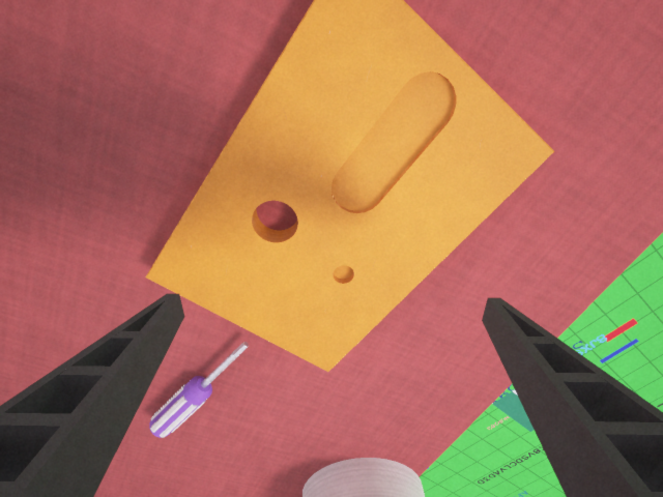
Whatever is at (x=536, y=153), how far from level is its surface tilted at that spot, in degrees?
0 degrees
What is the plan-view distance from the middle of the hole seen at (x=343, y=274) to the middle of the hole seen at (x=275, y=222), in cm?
4 cm
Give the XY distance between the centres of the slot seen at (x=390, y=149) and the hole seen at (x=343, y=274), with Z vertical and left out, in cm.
6 cm
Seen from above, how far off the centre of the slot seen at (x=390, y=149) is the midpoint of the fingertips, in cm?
5 cm
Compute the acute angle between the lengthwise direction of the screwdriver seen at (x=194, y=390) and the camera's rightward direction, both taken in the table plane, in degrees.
48 degrees
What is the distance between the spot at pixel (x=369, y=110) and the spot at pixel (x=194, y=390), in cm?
18 cm
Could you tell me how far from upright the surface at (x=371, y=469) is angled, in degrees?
0 degrees
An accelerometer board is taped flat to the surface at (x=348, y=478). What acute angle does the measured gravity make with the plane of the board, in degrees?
0 degrees
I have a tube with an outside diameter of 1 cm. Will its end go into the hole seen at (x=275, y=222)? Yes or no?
yes
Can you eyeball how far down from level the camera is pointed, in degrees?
62 degrees
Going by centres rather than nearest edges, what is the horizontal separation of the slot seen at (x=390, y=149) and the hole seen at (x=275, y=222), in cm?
6 cm
